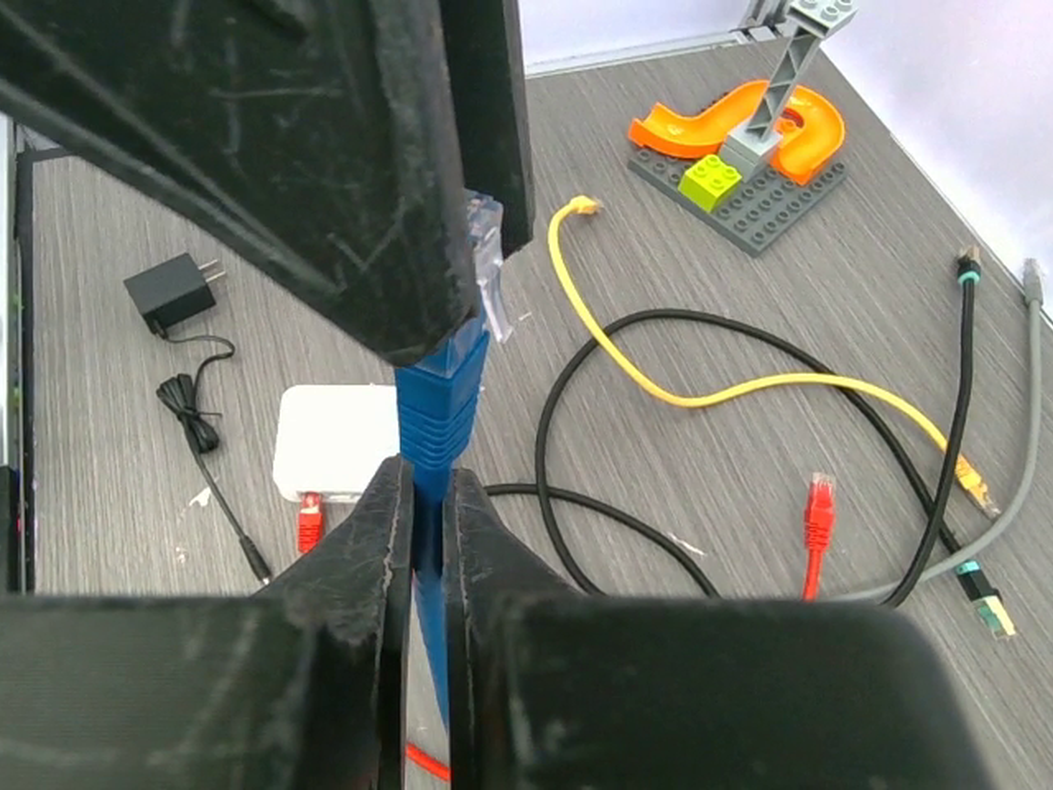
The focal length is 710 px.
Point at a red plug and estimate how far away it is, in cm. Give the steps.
Pixel: (821, 486)
Edges: (818, 583), (820, 475)
Size in the image = sqrt((820 - 818)^2 + (583 - 475)^2) = 108 px
Physical size: about 6.1 cm
Distance = focal length * physical size / size in the image = 710 * 6.1 / 108 = 40.1 cm
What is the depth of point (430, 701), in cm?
38.1
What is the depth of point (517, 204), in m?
0.102
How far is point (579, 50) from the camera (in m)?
0.702
